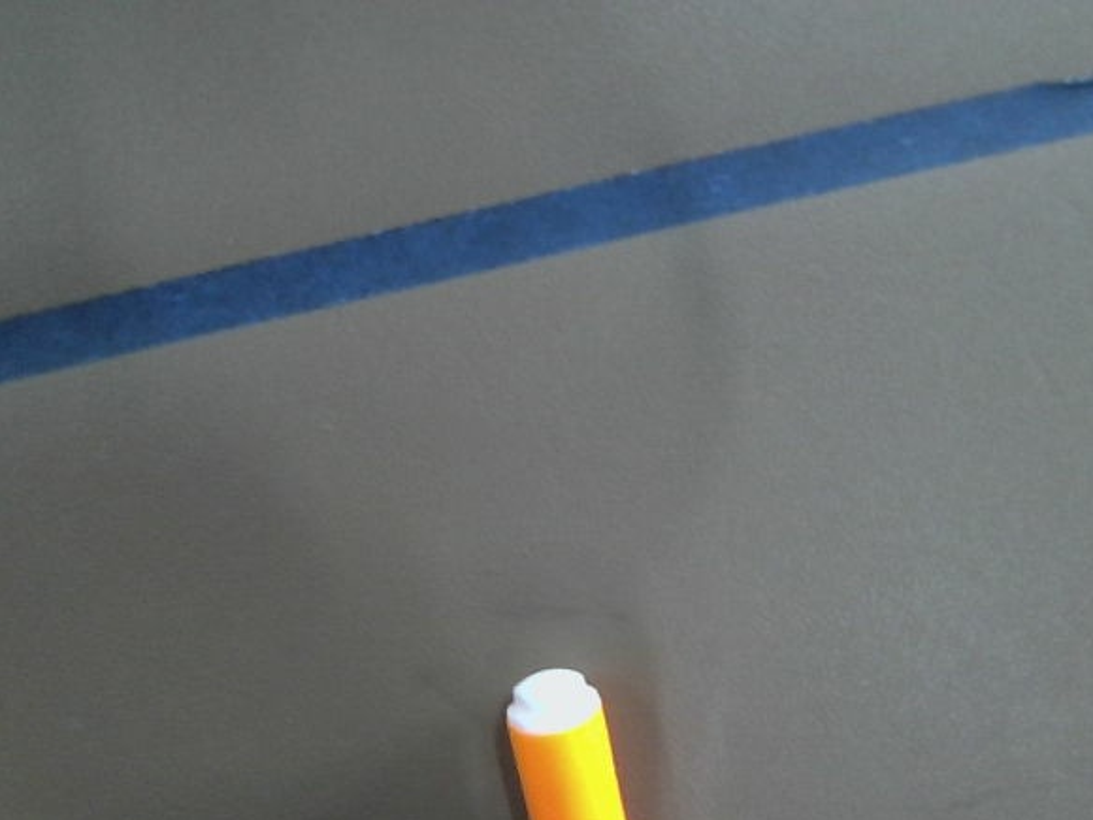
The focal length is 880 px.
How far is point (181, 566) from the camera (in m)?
0.150
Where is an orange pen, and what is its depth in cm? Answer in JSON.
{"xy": [554, 715], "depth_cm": 14.3}
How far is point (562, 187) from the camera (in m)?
0.145
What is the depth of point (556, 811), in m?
0.144
